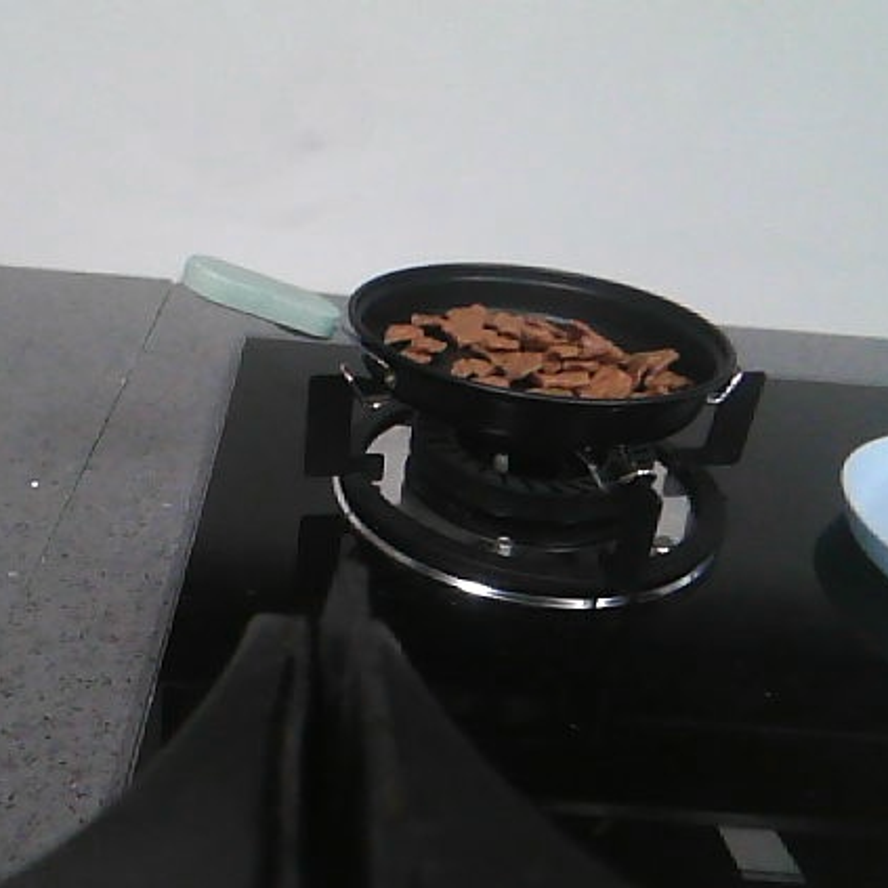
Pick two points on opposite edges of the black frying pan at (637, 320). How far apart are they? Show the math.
Real size ≈ 14.7 cm
Edges: (352, 328), (721, 390)
Apparent size = √((721 − 352)² + (390 − 328)²) = 374 px
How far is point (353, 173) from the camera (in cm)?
68.3
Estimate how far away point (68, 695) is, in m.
0.355
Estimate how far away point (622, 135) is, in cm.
66.6
